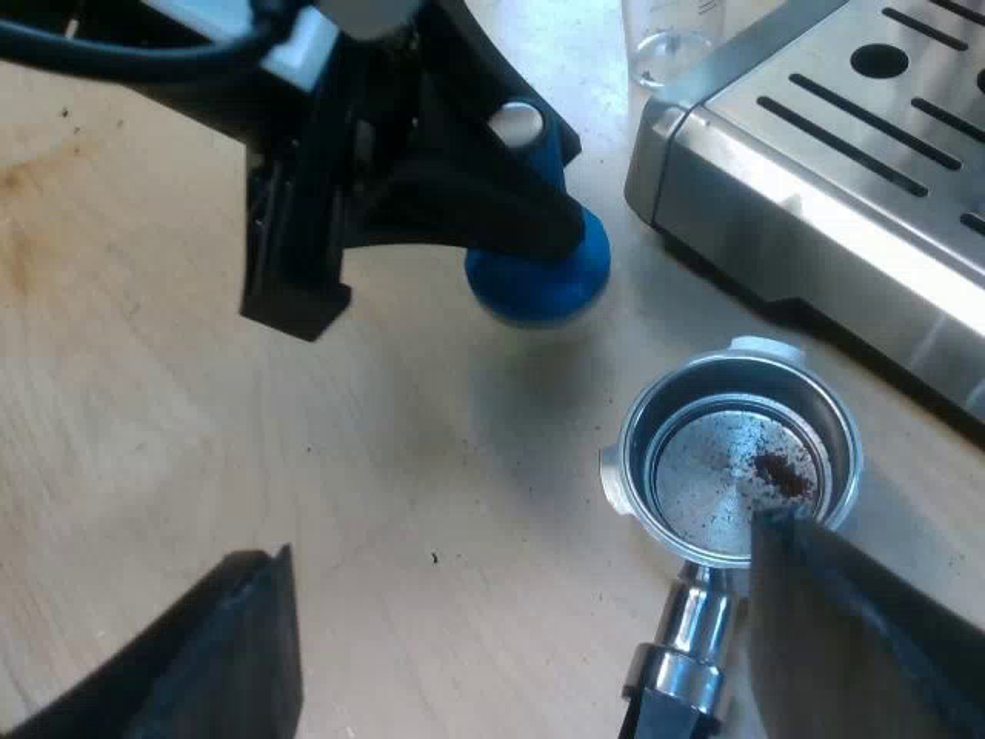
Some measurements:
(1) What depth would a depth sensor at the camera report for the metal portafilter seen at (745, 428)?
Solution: In this image, the depth of the metal portafilter seen at (745, 428) is roughly 25.4 centimeters.
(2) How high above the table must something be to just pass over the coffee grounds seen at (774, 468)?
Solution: Measured up from the table, the highest point of the coffee grounds seen at (774, 468) is at 4.7 centimeters.
